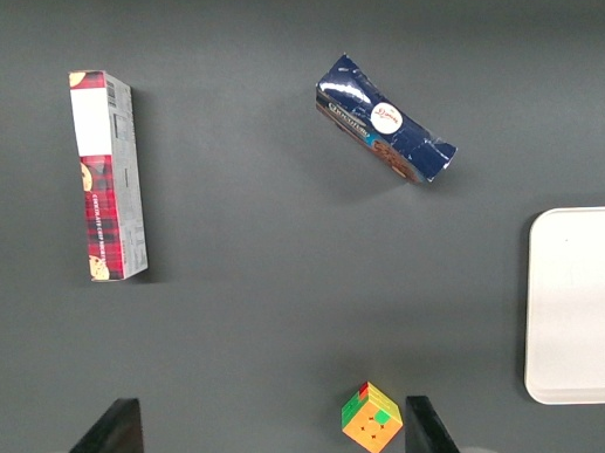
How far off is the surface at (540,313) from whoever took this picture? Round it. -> 59 cm.
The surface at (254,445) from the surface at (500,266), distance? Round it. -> 42 cm.
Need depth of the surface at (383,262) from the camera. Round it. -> 61 cm.
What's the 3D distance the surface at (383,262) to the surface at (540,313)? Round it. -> 22 cm.
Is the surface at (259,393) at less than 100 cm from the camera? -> Yes.
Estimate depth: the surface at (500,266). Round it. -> 59 cm.
